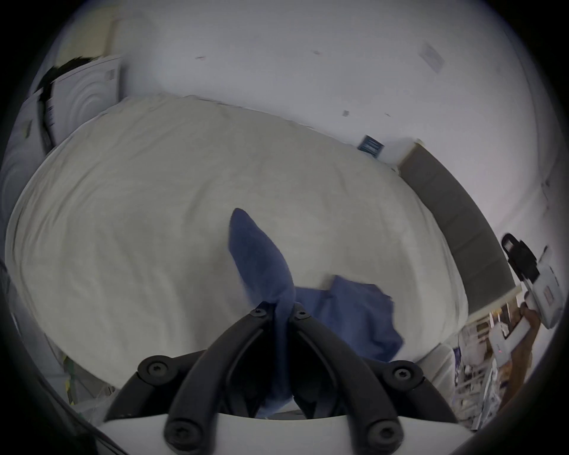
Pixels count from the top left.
Looking at this photo, is pixel [224, 157] farther from the camera than pixel [300, 137]? Reply YES or NO. NO
depth check: pixel [241, 133] vs pixel [288, 241], which is farther pixel [241, 133]
I'm checking: pixel [297, 312] further than 5 centimetres from the camera? Reply YES or NO. YES
How much distance lies between pixel [160, 283] and pixel [344, 289], point to point in cm? A rough figure will do. 31
Checking: how far is pixel [344, 289] from my camera right now in cm? A rough figure will do. 30
How far is pixel [160, 283] from me, looking through this camera in cm? A rough figure will do. 20
